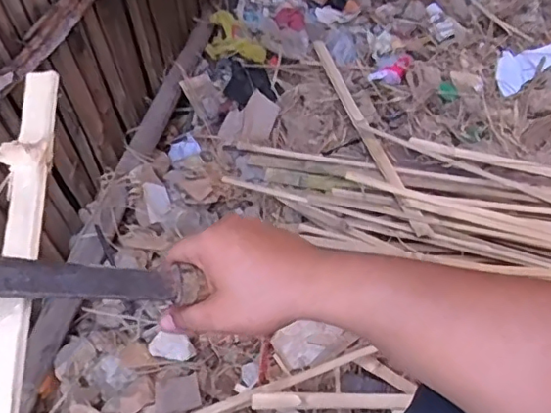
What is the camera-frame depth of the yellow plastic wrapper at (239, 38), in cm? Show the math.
Edge pixels: (205, 50), (267, 50)
Actual span parallel to the image plane ≈ 13.2 cm
Apparent span = 267 - 205 = 62 px
Focal length ≈ 560 px
Depth = focal length · actual span / apparent span = 560 · 13.2 / 62 = 119.2 cm
